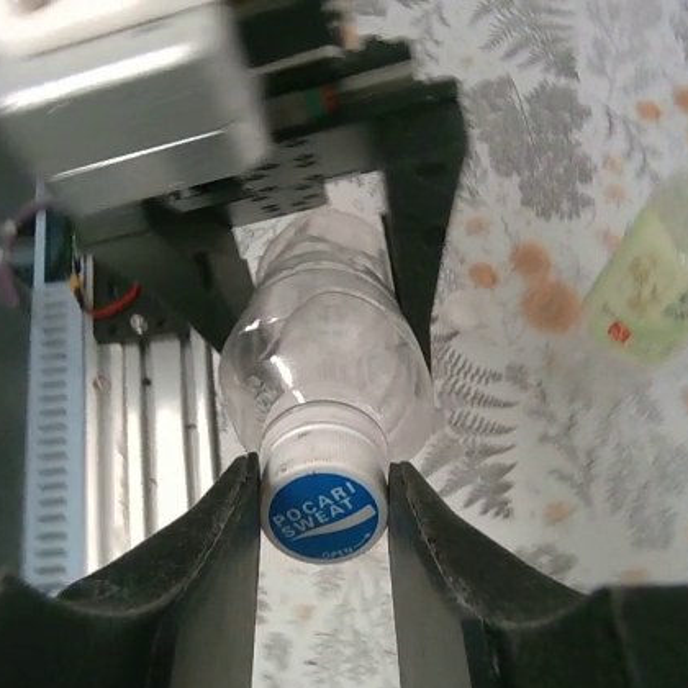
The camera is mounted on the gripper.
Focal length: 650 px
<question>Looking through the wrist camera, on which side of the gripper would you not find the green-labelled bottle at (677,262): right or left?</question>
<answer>left</answer>
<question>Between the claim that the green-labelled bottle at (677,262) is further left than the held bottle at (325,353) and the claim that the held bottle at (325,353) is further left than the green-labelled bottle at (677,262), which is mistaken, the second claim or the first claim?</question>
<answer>the first claim</answer>
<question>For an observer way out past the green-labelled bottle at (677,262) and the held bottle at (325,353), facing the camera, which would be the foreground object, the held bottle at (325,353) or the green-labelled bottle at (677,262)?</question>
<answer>the green-labelled bottle</answer>
